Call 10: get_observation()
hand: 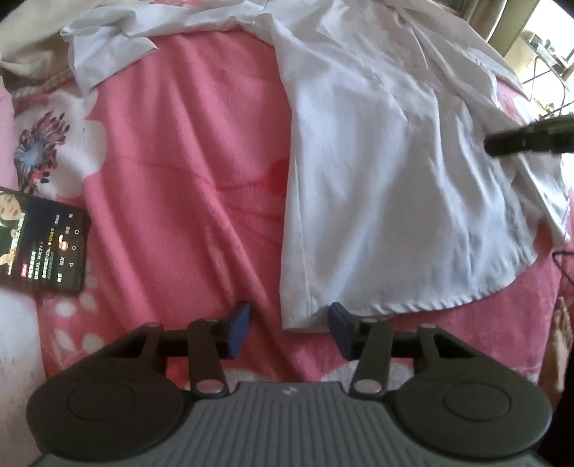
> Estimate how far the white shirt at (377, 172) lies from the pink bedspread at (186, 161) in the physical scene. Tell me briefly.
Just about 0.149 metres.
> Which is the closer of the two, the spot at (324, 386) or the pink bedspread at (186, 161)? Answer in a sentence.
That's the spot at (324, 386).
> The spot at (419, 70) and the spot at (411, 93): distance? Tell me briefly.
Just about 0.078 metres.
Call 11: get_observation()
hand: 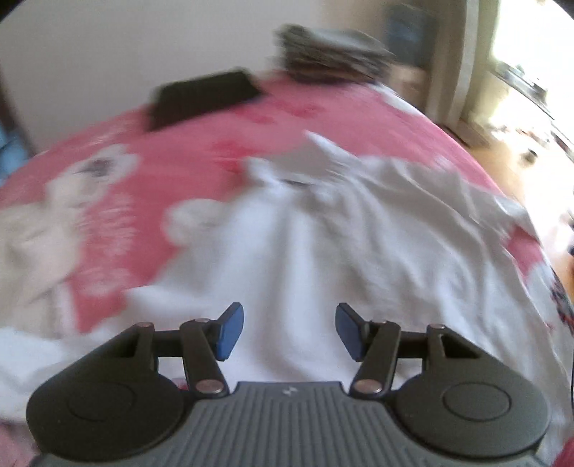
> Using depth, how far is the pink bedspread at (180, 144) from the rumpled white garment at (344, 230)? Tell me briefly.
Approximately 0.386 metres.
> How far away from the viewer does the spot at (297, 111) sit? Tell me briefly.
Estimated at 0.551 metres.
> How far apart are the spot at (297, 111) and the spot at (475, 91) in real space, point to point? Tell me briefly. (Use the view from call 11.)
Looks like 1.624 metres.
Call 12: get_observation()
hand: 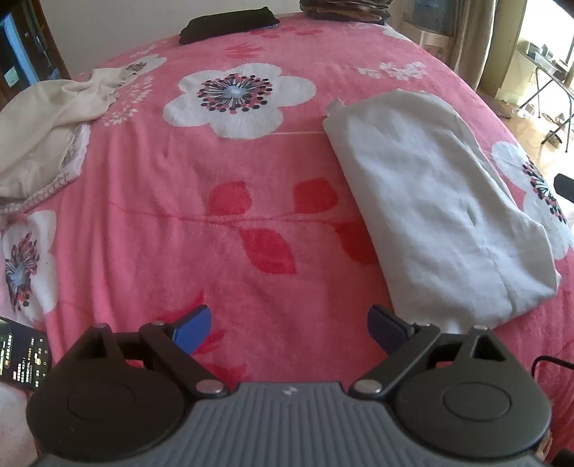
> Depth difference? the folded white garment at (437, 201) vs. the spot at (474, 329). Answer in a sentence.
That's about 0.139 metres.
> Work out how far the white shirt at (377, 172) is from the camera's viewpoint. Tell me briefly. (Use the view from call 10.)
Somewhere near 0.201 metres.
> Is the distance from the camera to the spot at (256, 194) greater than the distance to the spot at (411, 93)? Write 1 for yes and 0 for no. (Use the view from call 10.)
0
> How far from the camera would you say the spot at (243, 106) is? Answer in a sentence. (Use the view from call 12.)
Its depth is about 0.359 metres.
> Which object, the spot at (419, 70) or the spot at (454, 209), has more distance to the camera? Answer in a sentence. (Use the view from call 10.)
It's the spot at (419, 70).
